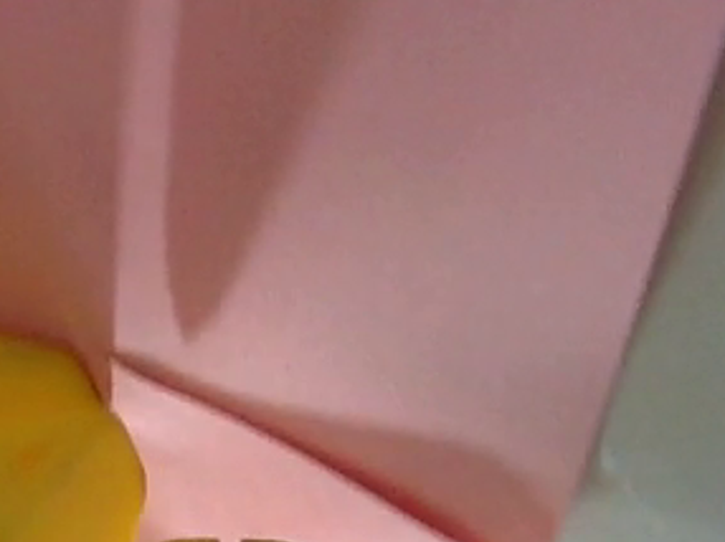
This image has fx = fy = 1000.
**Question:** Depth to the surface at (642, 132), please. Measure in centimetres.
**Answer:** 7.8 centimetres from the camera.

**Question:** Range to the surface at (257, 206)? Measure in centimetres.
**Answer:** Estimated at 10.2 centimetres.

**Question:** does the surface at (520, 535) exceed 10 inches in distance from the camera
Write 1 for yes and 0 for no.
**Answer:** 0

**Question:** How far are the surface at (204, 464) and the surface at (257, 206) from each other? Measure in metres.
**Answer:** About 0.045 metres.

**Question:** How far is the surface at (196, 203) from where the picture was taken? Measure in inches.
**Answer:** Around 4.2 inches.

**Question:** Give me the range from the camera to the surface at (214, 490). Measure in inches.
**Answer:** About 5.3 inches.

